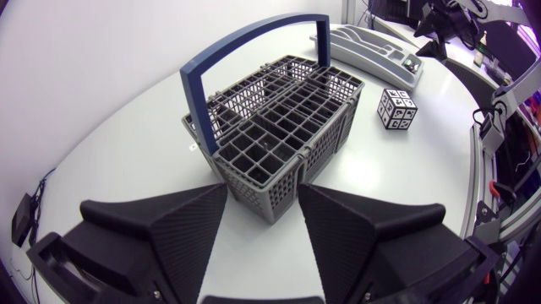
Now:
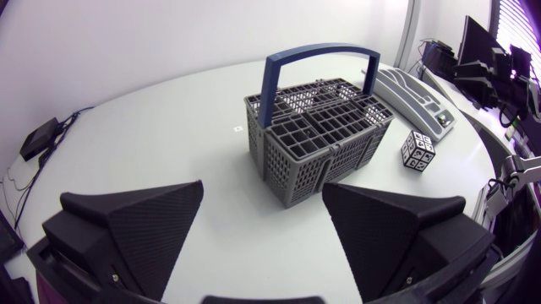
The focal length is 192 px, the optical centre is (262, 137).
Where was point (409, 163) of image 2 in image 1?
[391, 125]
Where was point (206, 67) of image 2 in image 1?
[147, 85]
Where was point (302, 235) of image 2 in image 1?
[298, 247]
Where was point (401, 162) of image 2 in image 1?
[381, 126]
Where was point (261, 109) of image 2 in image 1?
[199, 132]
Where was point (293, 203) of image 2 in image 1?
[277, 217]
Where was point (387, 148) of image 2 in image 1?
[363, 116]
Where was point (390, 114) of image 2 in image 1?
[359, 82]
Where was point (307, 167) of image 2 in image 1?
[278, 185]
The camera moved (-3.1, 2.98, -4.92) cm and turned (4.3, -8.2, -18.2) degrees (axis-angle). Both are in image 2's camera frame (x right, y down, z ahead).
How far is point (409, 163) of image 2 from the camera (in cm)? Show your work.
Match in image 1: (391, 125)
Lens distortion: too large to triangulate
Estimated depth ~ 32.6 cm
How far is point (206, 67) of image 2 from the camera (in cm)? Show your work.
Match in image 1: (147, 85)
Lens distortion: too large to triangulate
Estimated depth ~ 67.7 cm
